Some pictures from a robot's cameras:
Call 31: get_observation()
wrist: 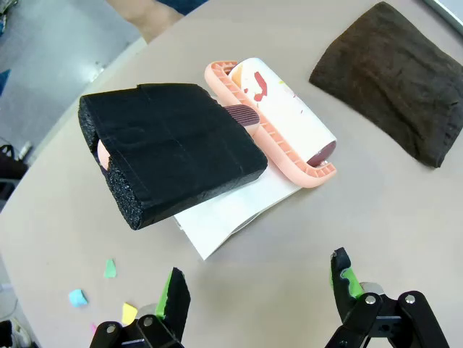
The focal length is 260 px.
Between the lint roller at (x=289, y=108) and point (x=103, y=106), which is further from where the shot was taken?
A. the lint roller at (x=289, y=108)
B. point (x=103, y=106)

A

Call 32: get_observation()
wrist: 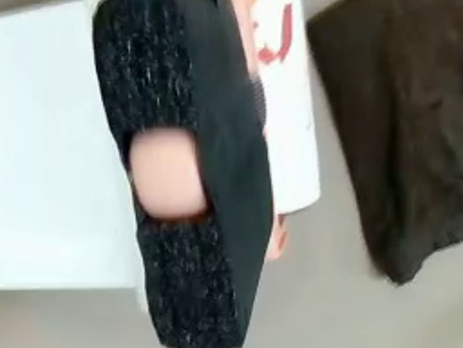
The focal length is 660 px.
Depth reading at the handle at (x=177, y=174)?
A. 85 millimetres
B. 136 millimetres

B

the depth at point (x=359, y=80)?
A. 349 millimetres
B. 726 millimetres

A

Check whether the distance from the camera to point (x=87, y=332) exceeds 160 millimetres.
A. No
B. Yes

B

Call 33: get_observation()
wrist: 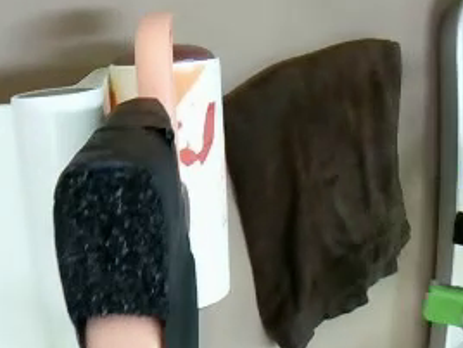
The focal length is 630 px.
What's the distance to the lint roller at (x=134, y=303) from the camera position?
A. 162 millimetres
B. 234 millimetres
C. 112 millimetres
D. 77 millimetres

C

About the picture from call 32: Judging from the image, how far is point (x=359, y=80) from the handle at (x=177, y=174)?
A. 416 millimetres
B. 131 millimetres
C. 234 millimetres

C

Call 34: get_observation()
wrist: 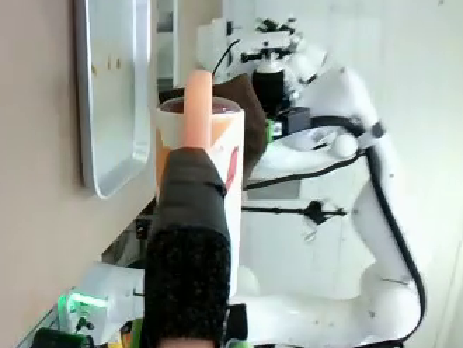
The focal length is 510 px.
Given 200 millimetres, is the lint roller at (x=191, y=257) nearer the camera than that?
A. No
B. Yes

B

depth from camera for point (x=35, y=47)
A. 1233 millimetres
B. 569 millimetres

B

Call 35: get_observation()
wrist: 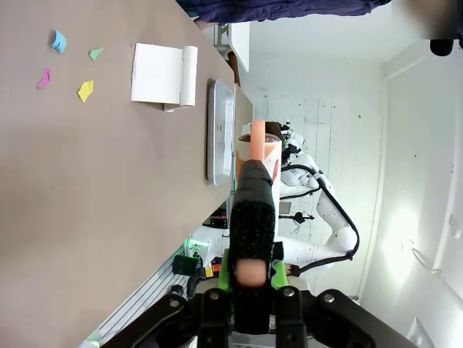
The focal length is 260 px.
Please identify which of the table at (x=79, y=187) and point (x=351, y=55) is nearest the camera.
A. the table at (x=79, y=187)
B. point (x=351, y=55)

A

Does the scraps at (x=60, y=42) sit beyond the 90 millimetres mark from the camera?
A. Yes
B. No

A

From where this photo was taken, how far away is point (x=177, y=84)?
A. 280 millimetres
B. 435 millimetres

B

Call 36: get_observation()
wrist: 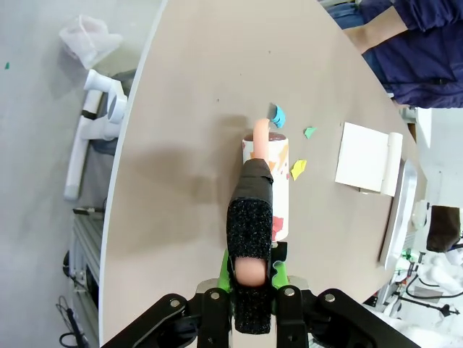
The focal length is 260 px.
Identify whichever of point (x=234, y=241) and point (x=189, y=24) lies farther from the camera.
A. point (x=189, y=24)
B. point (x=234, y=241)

A

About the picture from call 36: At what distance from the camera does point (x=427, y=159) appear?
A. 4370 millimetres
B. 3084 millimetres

B

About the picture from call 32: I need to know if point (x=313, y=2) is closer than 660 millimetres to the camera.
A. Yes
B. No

A

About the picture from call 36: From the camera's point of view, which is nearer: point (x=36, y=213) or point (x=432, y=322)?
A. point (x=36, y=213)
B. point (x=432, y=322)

A

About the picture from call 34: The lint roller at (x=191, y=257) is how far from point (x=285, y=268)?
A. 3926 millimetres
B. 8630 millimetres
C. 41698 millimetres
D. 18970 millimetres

A

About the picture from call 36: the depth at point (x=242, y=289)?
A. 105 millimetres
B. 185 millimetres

A

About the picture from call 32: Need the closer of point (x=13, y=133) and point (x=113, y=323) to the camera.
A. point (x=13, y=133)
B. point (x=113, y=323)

A

